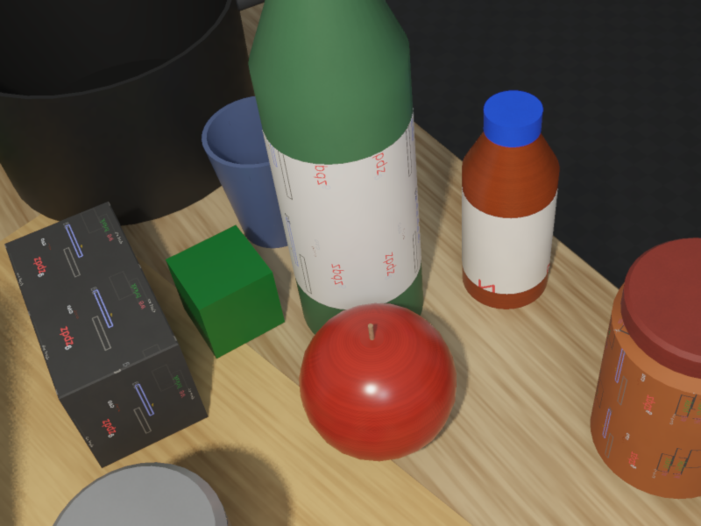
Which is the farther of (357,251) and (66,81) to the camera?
(66,81)

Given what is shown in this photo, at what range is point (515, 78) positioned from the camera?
6.195 feet

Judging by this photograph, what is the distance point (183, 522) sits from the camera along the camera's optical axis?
347 millimetres

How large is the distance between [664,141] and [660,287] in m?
1.428

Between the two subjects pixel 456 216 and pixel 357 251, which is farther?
pixel 456 216

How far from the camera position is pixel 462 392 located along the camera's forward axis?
50.4 centimetres

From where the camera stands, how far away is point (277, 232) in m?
0.578

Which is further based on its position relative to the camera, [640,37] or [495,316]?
[640,37]

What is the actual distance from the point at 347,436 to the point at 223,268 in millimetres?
136

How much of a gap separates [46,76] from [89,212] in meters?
0.236

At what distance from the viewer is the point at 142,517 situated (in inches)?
13.79

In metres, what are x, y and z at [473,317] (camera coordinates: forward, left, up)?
(0.538, -0.075, -0.033)

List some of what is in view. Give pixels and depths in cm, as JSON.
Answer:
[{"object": "cube", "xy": [226, 290], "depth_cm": 50.7}, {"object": "bottle", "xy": [508, 204], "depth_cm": 47.3}, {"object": "box", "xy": [103, 335], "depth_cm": 46.3}]

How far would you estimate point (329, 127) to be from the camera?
40.1 cm

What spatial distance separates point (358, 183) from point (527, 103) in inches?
4.04

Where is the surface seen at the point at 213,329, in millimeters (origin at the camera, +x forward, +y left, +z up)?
(517, 80, -39)

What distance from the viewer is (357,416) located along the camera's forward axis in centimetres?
43.0

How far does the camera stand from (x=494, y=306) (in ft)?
1.773
